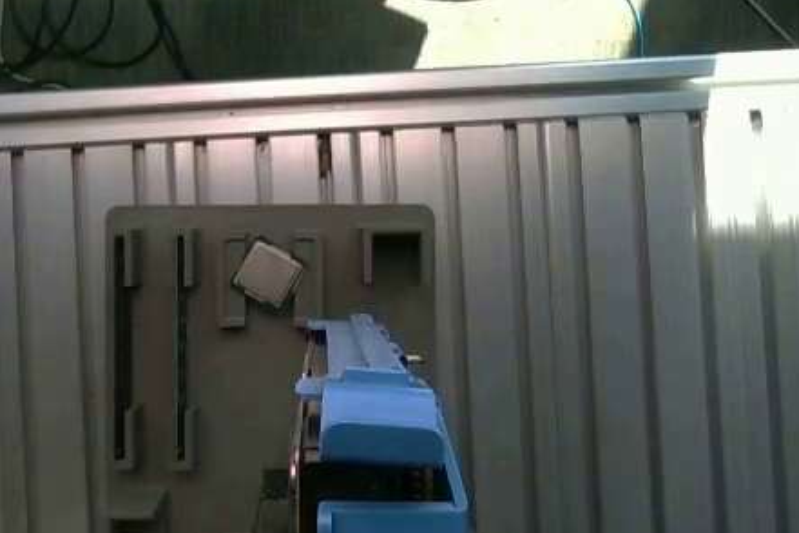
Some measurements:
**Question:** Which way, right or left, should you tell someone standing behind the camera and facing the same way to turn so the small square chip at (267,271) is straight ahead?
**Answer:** left

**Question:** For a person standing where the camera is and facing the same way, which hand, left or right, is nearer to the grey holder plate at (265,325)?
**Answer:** left

